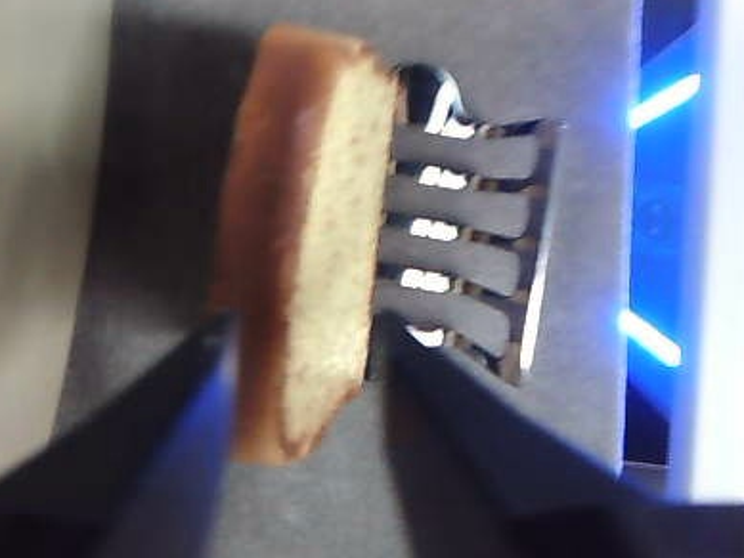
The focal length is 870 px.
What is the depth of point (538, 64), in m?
0.317
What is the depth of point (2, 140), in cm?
21.7
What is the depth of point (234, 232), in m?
0.181
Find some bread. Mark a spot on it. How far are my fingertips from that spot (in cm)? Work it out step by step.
Where the fingertips would meet: pixel (304, 338), depth: about 13.3 cm
Bread: pixel (314, 123), depth: about 18.3 cm
Ahead = object depth - fingertip depth = 18.3 - 13.3 = 5.0 cm
Right of the fingertips: about 0.2 cm
Down from the fingertips: about -3.5 cm
Total distance = sqrt(ahead^2 + right^2 + down^2) = sqrt(5.0^2 + 0.2^2 + (-3.5)^2) = 6.1 cm
